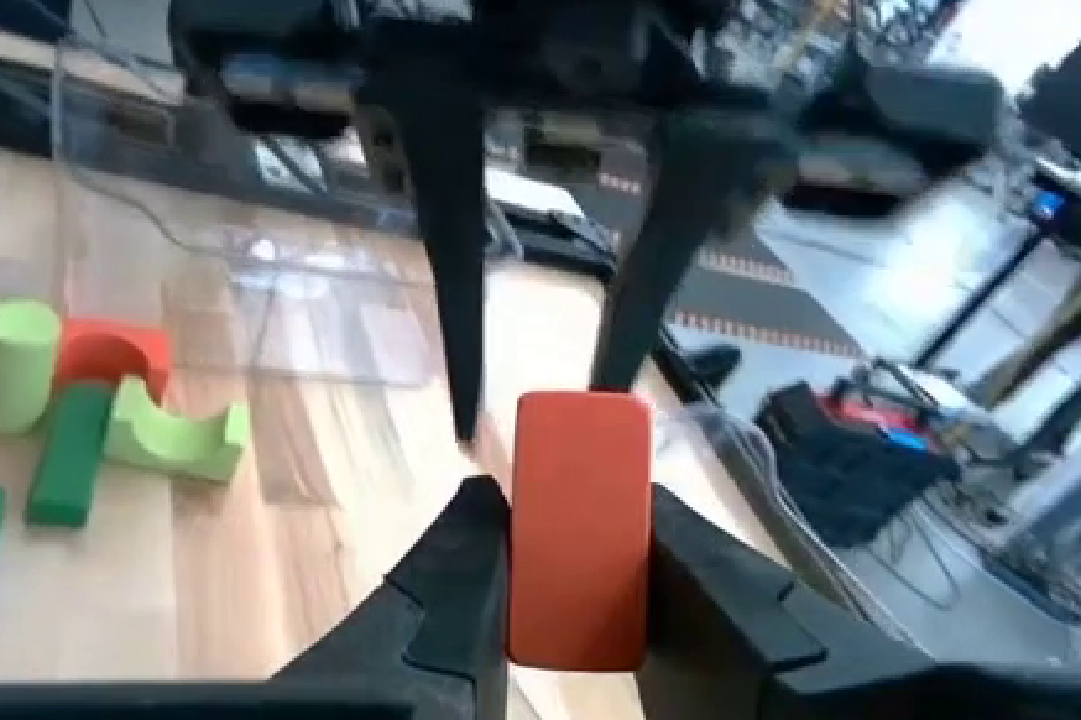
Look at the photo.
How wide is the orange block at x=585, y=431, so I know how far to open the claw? Looks like 1.5 centimetres.
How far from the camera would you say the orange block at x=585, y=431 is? About 9.1 centimetres from the camera.
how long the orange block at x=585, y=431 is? Roughly 3.0 centimetres at its longest.
